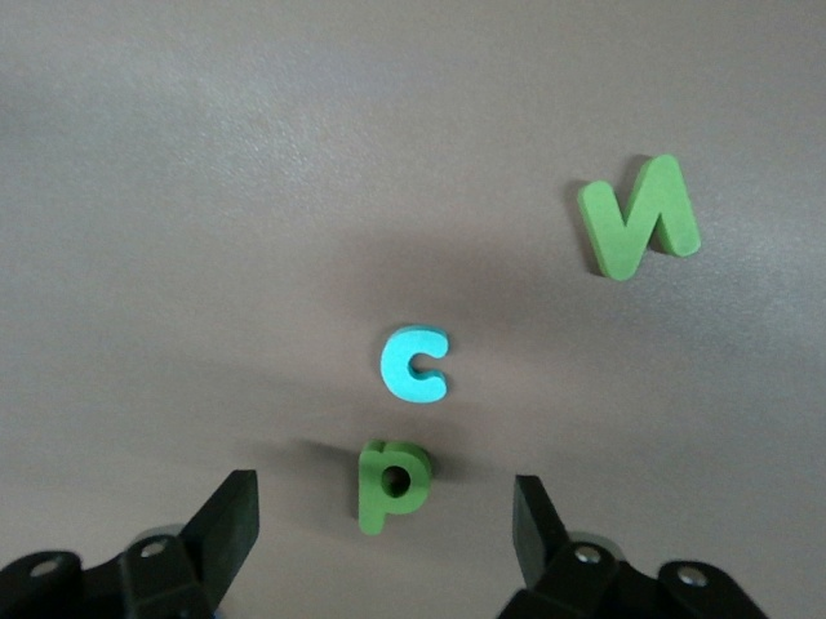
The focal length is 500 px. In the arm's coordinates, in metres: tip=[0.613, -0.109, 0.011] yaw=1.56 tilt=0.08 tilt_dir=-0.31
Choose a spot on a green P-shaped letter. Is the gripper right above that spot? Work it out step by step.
Green P-shaped letter: pixel (394, 470)
Where the gripper would land: (388, 488)
Error right in the picture ≈ 0.002 m
Error up in the picture ≈ 0.005 m
Picture right, in the arm's axes = (cos(yaw), sin(yaw)) = (cos(1.56), sin(1.56)) = (0.011, 1.000)
Picture up, in the arm's axes = (-sin(yaw), cos(yaw)) = (-1.000, 0.011)
Move = error right · picture right + error up · picture up = 0.002 · (0.011, 1.000) + 0.005 · (-1.000, 0.011) = (-0.005, 0.002) m
New position = tip + move = (0.613, -0.109) + (-0.005, 0.002) = (0.608, -0.107) m
Distance to move = √((-0.005)² + 0.002²) = 0.005 m
Lined up (within 0.02 m)? 0.005 < 0.02, so yes
